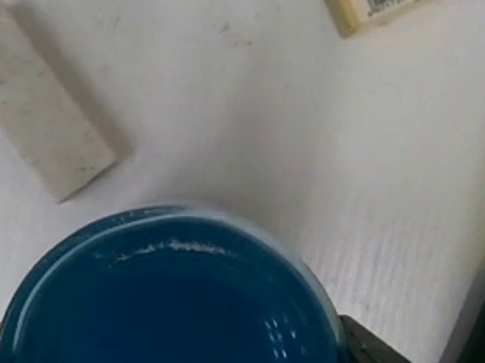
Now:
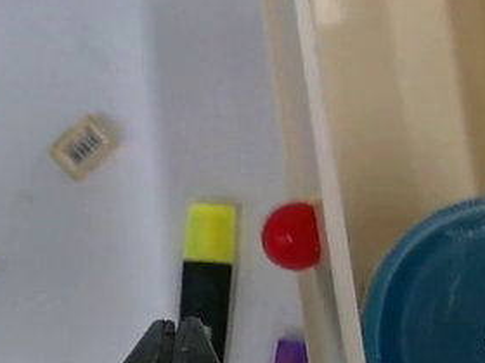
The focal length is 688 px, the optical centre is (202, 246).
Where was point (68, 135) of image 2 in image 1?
out of view
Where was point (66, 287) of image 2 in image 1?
hidden
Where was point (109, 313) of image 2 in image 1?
hidden
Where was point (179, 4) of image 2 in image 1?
out of view
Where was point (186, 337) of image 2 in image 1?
on the gripper
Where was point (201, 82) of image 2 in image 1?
out of view
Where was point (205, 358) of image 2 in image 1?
on the gripper
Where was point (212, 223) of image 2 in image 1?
out of view
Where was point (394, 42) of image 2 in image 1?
out of view
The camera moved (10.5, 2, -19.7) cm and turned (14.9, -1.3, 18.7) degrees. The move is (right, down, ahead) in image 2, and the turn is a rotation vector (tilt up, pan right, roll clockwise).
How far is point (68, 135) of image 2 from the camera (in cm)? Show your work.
Match in image 1: out of view, so can't triangulate
Depth ≈ 39.0 cm
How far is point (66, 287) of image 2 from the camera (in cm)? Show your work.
Match in image 1: hidden, so can't triangulate
Depth ≈ 38.8 cm
